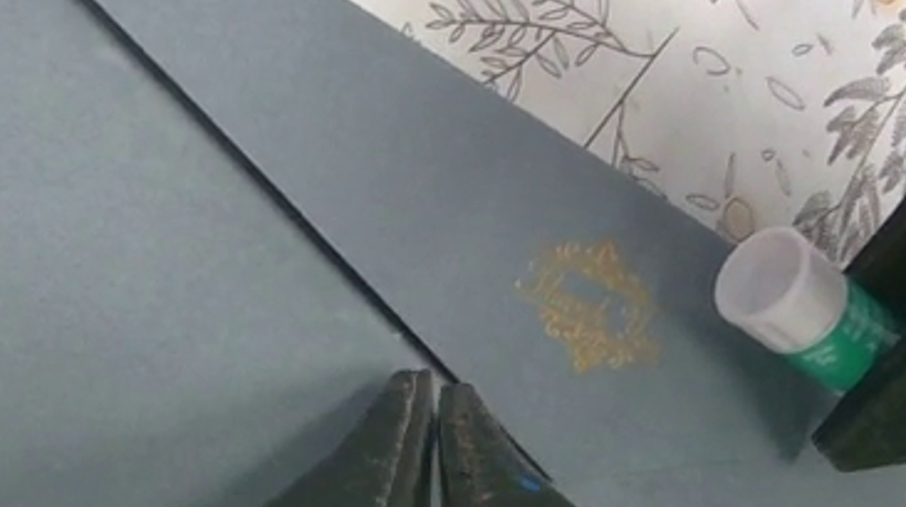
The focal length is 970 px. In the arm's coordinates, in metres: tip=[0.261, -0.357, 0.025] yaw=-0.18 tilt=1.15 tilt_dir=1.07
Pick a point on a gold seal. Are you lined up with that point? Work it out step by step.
Gold seal: at (595, 305)
Spot straight below the gripper: (416, 401)
Error right in the picture ≈ 0.037 m
Error up in the picture ≈ 0.018 m
Picture right, in the arm's axes = (cos(yaw), sin(yaw)) = (cos(-0.18), sin(-0.18)) = (0.984, -0.179)
Picture up, in the arm's axes = (-sin(yaw), cos(yaw)) = (0.179, 0.984)
Move = error right × picture right + error up × picture up = 0.037 × (0.984, -0.179) + 0.018 × (0.179, 0.984) = (0.040, 0.011) m
Target = tip + move = (0.261, -0.357) + (0.040, 0.011) = (0.301, -0.346) m
Length of the move = √(0.040² + 0.011²) = 0.041 m
Lined up (within 0.02 m)? 0.041 ≥ 0.02, so no
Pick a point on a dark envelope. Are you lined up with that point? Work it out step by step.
Dark envelope: at (181, 201)
Spot straight below the gripper: (416, 401)
Error right in the picture ≈ -0.039 m
Error up in the picture ≈ 0.026 m
Picture right, in the arm's axes = (cos(yaw), sin(yaw)) = (cos(-0.18), sin(-0.18)) = (0.984, -0.179)
Picture up, in the arm's axes = (-sin(yaw), cos(yaw)) = (0.179, 0.984)
Move = error right × picture right + error up × picture up = -0.039 × (0.984, -0.179) + 0.026 × (0.179, 0.984) = (-0.034, 0.033) m
Target = tip + move = (0.261, -0.357) + (-0.034, 0.033) = (0.227, -0.324) m
Length of the move = √((-0.034)² + 0.033²) = 0.047 m
Lined up (within 0.02 m)? 0.047 ≥ 0.02, so no
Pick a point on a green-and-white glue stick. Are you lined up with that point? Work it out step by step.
Green-and-white glue stick: at (783, 293)
Spot straight below the gripper: (416, 401)
Error right in the picture ≈ 0.057 m
Error up in the picture ≈ 0.020 m
Picture right, in the arm's axes = (cos(yaw), sin(yaw)) = (cos(-0.18), sin(-0.18)) = (0.984, -0.179)
Picture up, in the arm's axes = (-sin(yaw), cos(yaw)) = (0.179, 0.984)
Move = error right × picture right + error up × picture up = 0.057 × (0.984, -0.179) + 0.020 × (0.179, 0.984) = (0.060, 0.009) m
Target = tip + move = (0.261, -0.357) + (0.060, 0.009) = (0.321, -0.348) m
Length of the move = √(0.060² + 0.009²) = 0.061 m
Lined up (within 0.02 m)? 0.061 ≥ 0.02, so no
